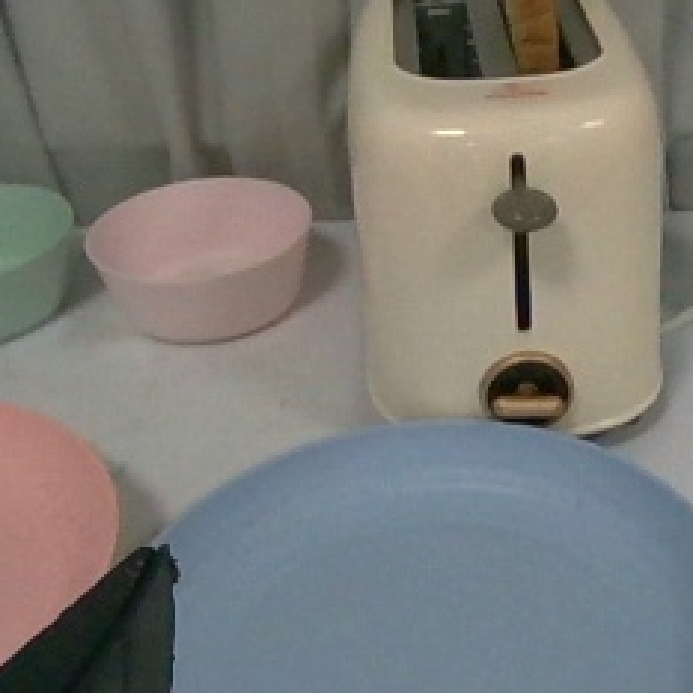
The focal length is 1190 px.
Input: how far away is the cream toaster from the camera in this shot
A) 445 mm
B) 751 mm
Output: A)
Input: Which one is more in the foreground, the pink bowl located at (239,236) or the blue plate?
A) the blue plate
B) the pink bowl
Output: A)
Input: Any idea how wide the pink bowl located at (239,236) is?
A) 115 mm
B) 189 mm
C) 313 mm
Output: A)
